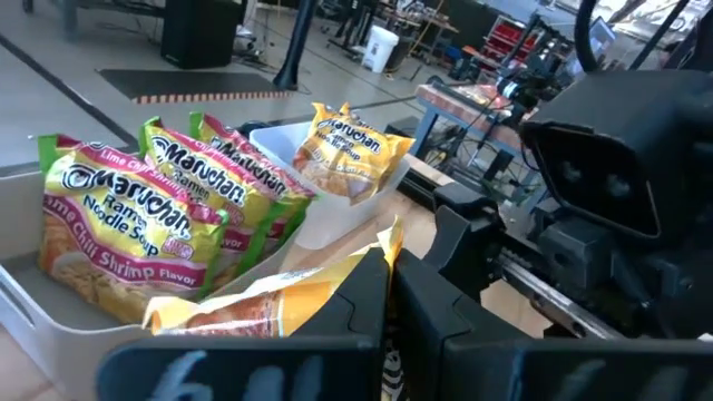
the packet seen at <132, 240> physical width	12 cm.
measured depth of the packet seen at <132, 240>	23 cm.
